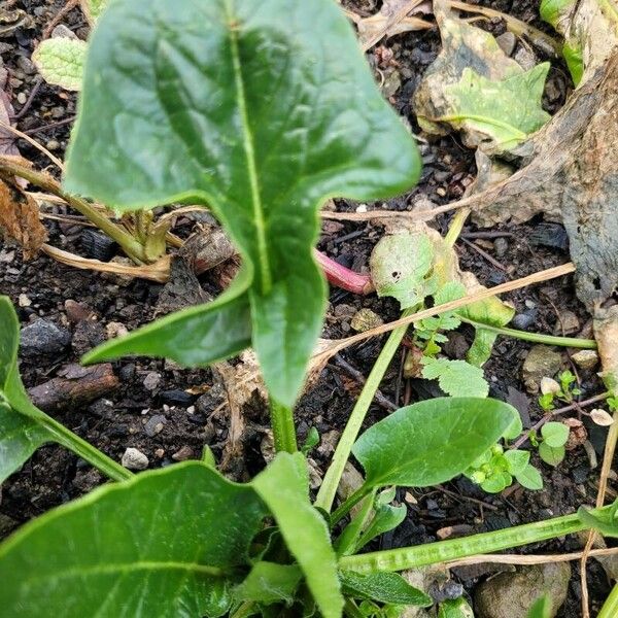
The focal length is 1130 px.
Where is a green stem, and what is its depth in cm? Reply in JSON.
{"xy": [465, 546], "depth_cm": 32.1}
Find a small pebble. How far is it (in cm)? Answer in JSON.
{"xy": [43, 339], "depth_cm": 35.4}
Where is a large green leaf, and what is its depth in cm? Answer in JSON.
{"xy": [431, 441], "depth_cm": 30.5}
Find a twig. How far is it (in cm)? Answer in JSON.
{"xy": [452, 305], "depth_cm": 37.2}
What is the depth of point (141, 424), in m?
0.355
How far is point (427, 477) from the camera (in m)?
0.303
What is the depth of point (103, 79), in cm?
25.0
